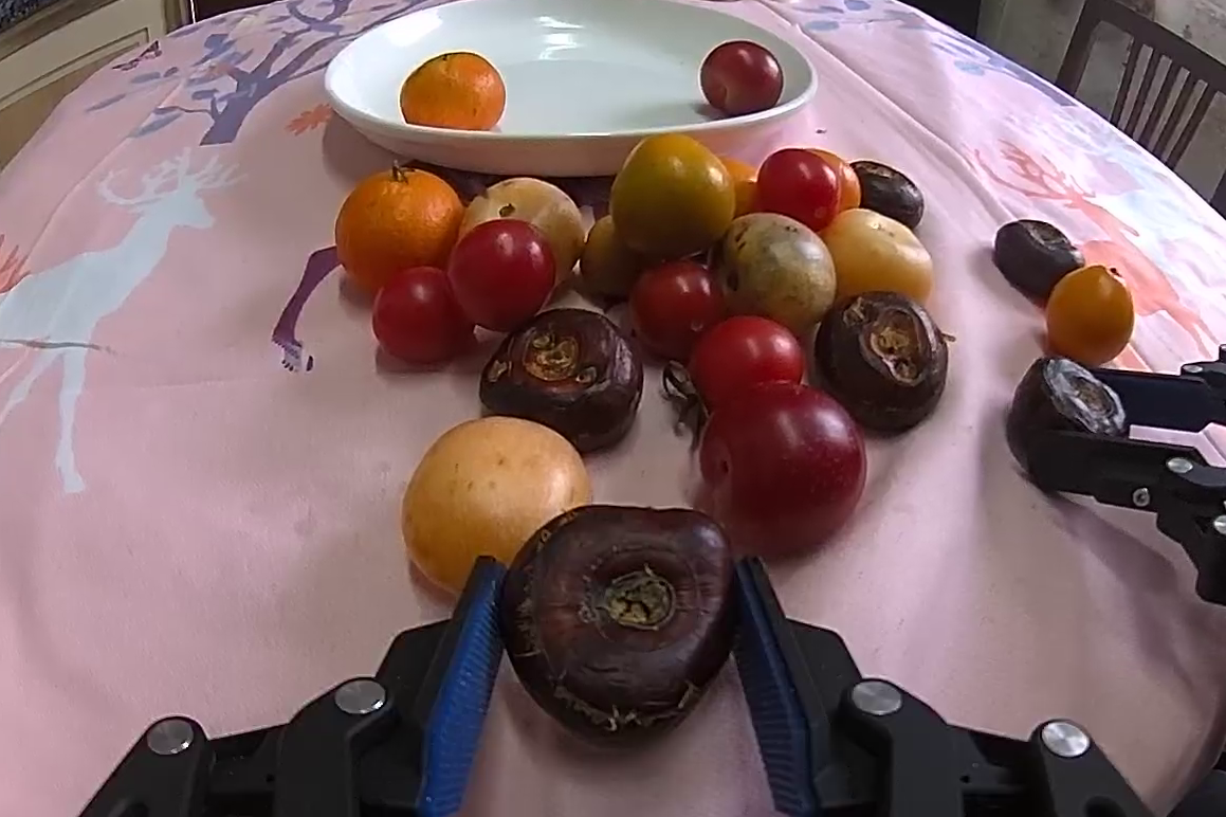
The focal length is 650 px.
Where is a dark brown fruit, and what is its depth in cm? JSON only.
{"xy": [616, 617], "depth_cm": 10.5}
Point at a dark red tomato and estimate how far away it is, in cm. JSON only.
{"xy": [781, 455], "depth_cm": 13.6}
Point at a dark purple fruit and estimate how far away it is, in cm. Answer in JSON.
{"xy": [880, 350], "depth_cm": 17.4}
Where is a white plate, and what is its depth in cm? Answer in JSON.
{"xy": [599, 68], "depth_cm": 35.0}
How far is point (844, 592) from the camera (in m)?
0.139
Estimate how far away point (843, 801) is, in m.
0.061
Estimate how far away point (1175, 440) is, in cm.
17.4
